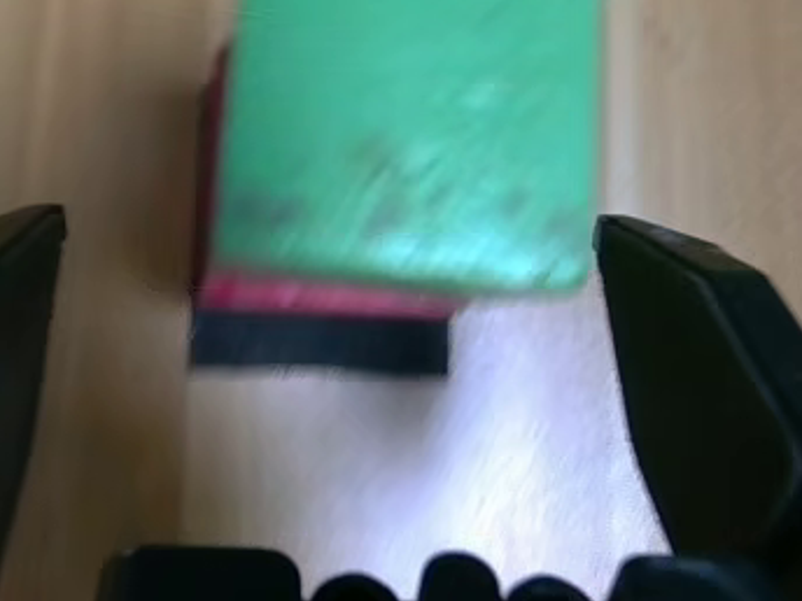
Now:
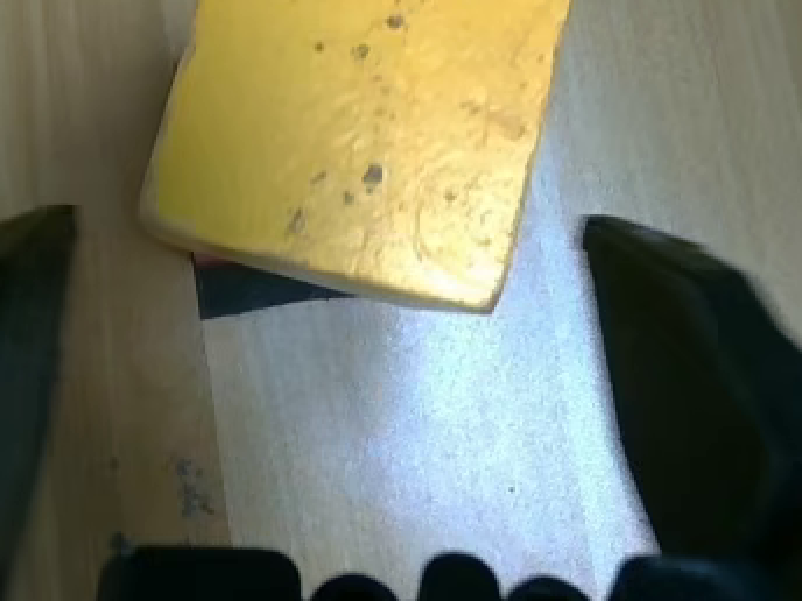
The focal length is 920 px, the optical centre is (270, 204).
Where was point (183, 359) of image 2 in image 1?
[154, 417]
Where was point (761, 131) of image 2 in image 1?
out of view
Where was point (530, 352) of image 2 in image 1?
[577, 486]
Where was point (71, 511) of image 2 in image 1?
out of view
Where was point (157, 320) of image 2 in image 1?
[132, 362]
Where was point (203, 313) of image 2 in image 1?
[190, 364]
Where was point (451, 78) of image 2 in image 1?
moved
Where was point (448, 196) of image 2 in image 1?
moved
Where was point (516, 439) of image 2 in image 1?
hidden
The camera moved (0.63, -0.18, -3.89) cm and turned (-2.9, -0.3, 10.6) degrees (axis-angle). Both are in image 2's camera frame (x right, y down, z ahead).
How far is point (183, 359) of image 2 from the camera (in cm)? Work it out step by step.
In image 1: (154, 417)
Lens distortion: small
With the camera's turn undone = (154, 417) rotated by (2.9, 0.3, -10.6) degrees = (197, 386)
Shift in y = 386 − 359 = 27 px
Pixels from centre = 386 − 204 = 182 px
Depth = (focal length × move down − pixels from centre × move ahead) / shift = (920 × (-0.18) − 182 × (-3.89)) / 27 = (-165.6 − (-707.98)) / 27 = 542.38 / 27 = 20.1 cm
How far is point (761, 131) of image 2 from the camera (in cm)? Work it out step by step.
In image 1: out of view, so can't triangulate
Estimated depth ≈ 22.1 cm
